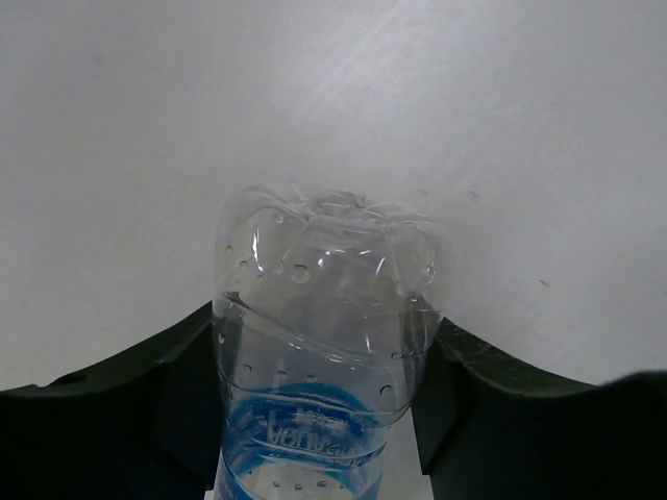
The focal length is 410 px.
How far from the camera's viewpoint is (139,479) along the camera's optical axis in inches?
3.01

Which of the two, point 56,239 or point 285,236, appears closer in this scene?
point 285,236

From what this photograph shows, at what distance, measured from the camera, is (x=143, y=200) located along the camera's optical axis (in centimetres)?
16.8

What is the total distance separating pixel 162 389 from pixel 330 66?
12.0 centimetres

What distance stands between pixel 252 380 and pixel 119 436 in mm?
51

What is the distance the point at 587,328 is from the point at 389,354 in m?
0.09

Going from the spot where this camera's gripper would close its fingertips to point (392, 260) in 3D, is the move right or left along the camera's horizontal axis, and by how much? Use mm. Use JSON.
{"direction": "right", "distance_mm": 25}

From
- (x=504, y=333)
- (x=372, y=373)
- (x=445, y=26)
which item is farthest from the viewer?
(x=504, y=333)

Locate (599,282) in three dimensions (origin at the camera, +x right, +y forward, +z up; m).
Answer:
(0.099, 0.151, -0.010)

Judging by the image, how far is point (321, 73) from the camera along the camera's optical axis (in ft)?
0.49

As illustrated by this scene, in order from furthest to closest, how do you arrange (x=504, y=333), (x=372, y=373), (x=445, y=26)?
(x=504, y=333) > (x=445, y=26) > (x=372, y=373)

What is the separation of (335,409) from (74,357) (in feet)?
0.47

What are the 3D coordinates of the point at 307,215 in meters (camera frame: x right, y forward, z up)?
(-0.011, 0.151, 0.015)

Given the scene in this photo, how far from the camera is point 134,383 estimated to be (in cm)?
7.3

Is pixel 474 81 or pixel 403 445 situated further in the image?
pixel 403 445

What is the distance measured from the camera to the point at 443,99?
145 millimetres

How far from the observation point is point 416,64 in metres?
0.14

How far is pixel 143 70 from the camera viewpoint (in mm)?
156

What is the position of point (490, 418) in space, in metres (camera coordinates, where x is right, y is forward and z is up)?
(0.023, 0.061, -0.025)

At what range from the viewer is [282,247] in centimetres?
13.1

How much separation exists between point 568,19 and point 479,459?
0.14 m

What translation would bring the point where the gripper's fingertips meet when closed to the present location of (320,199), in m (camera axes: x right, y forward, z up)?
(0.000, 0.009, 0.038)

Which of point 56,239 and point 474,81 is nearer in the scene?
point 474,81

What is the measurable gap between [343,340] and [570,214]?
0.10 meters

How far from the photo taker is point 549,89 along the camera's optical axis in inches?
5.51

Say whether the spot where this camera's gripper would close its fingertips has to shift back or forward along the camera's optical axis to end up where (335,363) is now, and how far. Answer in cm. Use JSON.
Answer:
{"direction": "back", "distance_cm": 3.3}

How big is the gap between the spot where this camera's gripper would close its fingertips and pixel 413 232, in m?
0.04
